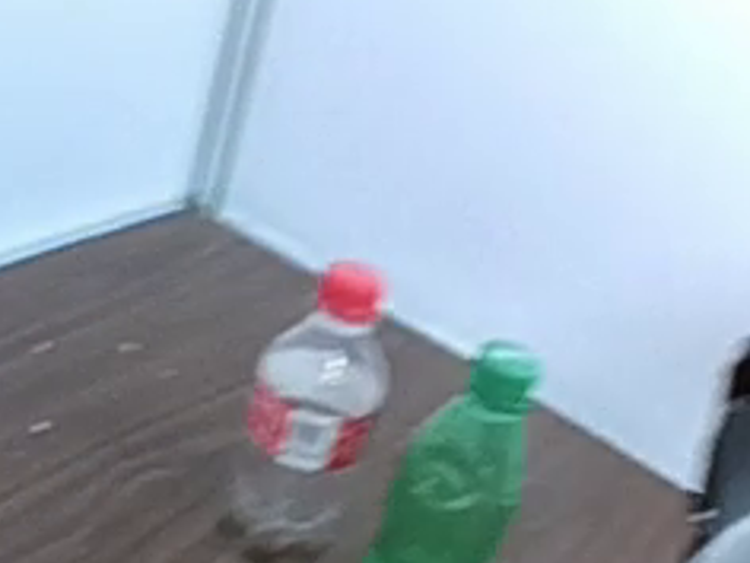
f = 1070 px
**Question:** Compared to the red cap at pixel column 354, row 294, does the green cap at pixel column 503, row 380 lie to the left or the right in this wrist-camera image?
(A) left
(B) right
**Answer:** B

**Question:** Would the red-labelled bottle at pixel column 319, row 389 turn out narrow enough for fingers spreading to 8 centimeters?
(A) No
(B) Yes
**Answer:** B

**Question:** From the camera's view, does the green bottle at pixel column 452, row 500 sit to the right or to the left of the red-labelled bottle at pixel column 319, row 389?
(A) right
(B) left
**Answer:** A

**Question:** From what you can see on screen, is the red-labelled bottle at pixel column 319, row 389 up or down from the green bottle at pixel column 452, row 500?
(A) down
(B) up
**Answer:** B

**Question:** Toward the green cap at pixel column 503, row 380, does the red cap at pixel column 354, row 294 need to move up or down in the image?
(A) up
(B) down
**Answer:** B

